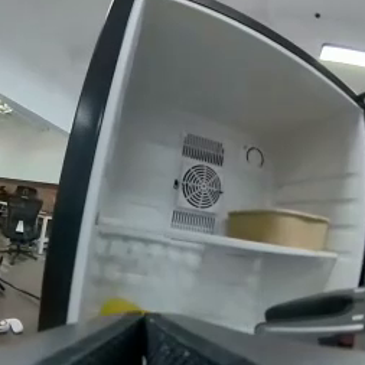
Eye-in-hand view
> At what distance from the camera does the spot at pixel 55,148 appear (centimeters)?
401.8 cm.
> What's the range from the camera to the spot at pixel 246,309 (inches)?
Approximately 16.7 in.
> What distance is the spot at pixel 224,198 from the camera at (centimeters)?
That's 43.5 cm.
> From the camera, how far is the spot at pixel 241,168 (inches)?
Maybe 18.3 in.
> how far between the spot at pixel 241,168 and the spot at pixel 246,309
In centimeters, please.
Around 30.0 cm, point to point.
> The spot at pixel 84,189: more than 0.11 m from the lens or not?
Yes.
